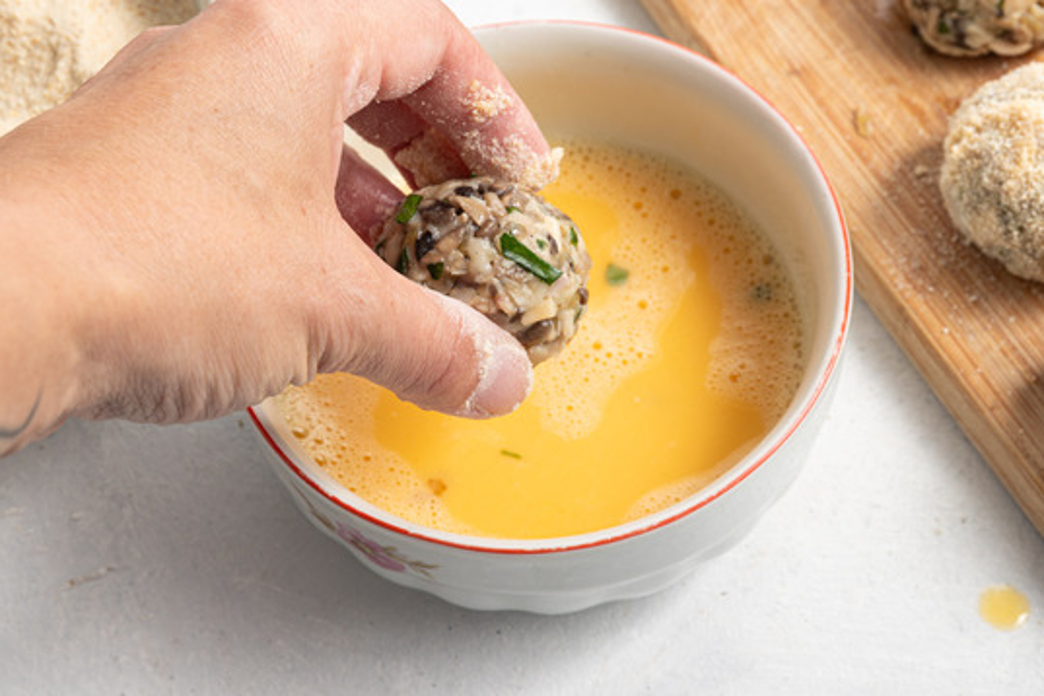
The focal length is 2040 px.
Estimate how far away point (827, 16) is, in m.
0.540
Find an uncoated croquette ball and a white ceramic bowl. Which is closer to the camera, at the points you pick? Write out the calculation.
Uncoated croquette ball: at (494, 257), depth ≈ 41.2 cm
White ceramic bowl: at (766, 191), depth ≈ 46.1 cm
Comparison: 41.2 < 46.1
Closer: uncoated croquette ball
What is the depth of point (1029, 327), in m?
0.489
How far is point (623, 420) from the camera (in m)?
0.443
